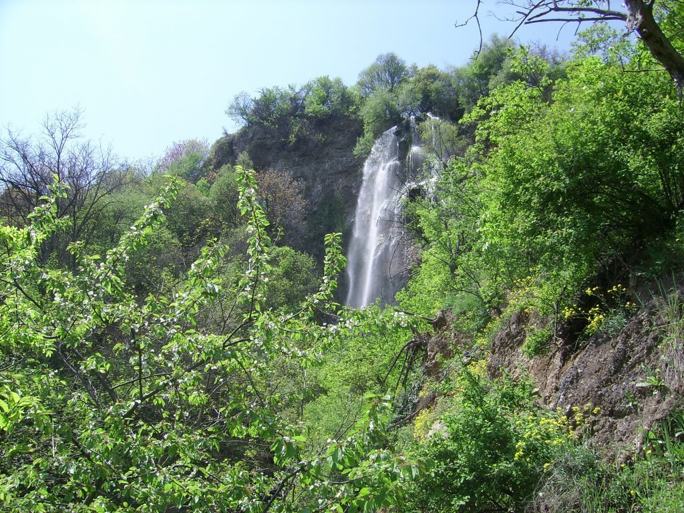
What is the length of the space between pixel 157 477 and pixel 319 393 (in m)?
15.5

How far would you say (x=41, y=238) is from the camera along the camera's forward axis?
5375 millimetres

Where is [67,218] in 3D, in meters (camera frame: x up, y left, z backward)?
(0.46, 3.37, -6.13)

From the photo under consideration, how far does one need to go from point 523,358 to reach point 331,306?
4.62 metres

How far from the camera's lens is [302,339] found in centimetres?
541

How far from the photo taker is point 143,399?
4.84 m

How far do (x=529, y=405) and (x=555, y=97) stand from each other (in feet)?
30.0

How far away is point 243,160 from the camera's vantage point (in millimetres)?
45719

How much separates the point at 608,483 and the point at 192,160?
54434 millimetres

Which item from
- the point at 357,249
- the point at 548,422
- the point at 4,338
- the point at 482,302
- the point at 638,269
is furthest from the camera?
the point at 357,249

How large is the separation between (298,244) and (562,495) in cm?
3754

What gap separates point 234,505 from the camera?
414 centimetres

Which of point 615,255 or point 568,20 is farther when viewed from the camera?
point 615,255

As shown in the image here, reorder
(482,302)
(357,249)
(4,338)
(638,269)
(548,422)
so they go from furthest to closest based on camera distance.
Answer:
(357,249)
(482,302)
(638,269)
(548,422)
(4,338)

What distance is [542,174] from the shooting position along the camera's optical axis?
7363 mm

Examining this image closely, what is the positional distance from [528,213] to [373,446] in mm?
4796

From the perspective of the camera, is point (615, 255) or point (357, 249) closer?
point (615, 255)

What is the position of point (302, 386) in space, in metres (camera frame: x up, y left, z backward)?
(-1.57, 0.47, -6.04)

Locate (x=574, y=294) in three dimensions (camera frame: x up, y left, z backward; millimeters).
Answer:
(-588, -3627, -7793)

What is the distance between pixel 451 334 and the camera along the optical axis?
42.2 ft

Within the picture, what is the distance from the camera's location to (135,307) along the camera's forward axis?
18.8ft

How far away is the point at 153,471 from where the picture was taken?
4246 mm
